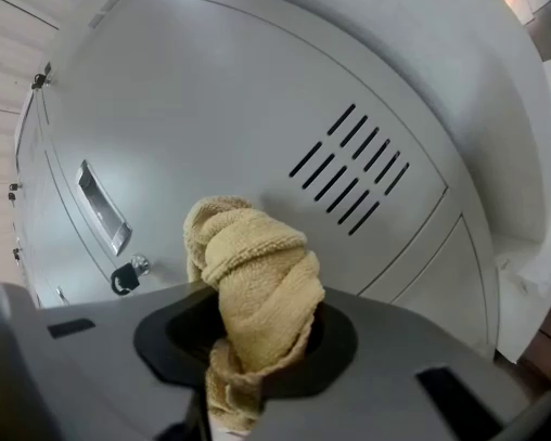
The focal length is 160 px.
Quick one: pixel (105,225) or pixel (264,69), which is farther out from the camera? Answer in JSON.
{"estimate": "pixel (105,225)"}
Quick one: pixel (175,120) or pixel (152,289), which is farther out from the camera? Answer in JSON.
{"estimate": "pixel (152,289)"}
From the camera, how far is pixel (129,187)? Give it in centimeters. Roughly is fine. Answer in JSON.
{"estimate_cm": 11}
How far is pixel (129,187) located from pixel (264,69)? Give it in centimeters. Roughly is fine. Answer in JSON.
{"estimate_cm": 14}
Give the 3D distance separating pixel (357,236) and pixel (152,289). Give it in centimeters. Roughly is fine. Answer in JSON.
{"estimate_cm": 18}
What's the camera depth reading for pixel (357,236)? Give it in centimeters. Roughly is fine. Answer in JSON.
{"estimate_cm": 11}
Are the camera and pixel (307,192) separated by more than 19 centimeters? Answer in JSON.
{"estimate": false}
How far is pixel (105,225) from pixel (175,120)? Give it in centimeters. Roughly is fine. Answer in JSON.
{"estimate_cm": 13}
